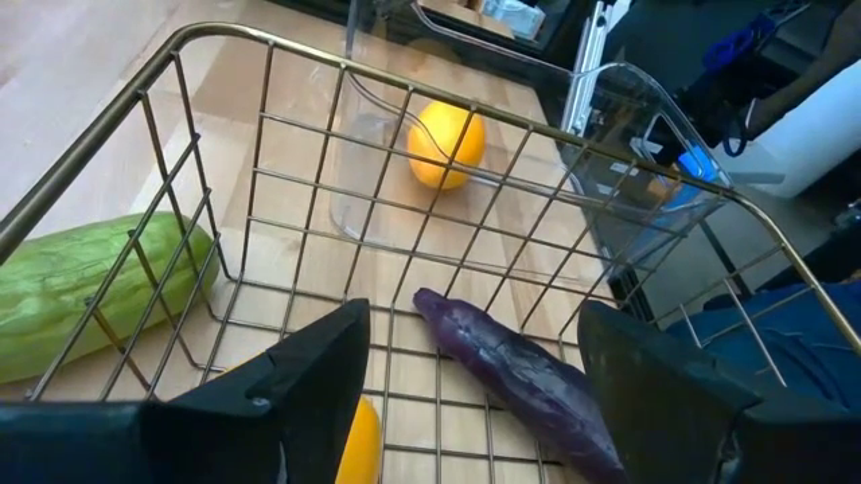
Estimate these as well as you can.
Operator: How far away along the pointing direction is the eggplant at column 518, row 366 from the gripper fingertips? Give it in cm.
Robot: 9.9 centimeters
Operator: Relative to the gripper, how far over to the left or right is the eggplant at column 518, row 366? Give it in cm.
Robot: 3.4 centimeters to the right
